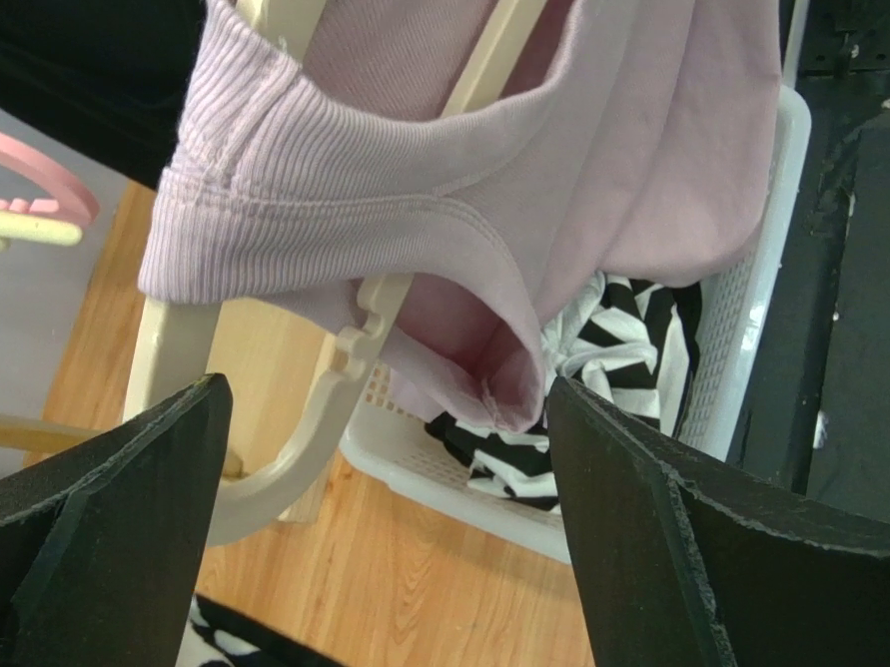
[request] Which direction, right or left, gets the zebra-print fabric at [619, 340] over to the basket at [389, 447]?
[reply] left
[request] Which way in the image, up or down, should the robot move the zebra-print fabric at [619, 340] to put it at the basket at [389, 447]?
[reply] down
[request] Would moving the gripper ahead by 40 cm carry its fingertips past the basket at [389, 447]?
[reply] Yes.
